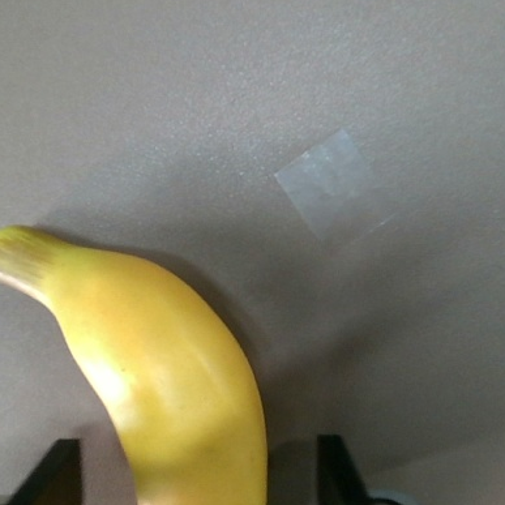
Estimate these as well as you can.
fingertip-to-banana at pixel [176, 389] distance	0.05 m
